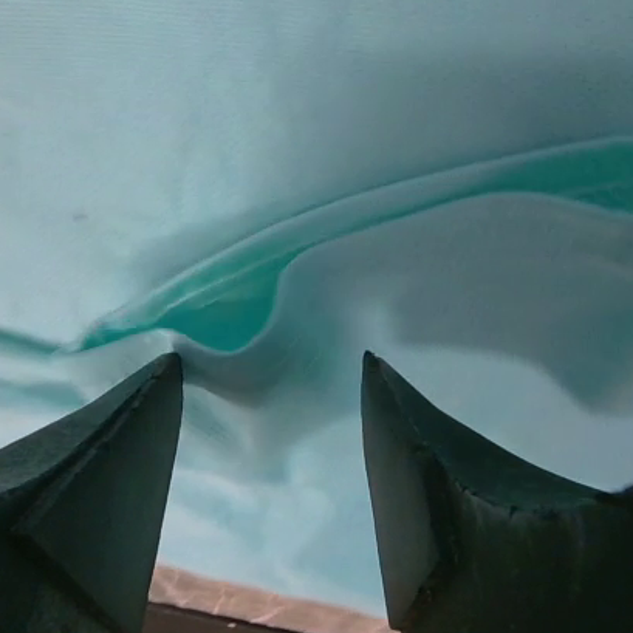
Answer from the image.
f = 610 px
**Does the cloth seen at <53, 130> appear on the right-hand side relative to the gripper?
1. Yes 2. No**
2.

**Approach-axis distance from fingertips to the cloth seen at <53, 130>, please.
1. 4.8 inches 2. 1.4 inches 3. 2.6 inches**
2.

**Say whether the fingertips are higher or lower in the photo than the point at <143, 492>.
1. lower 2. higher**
2.

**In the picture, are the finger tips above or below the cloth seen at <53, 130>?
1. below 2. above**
1.

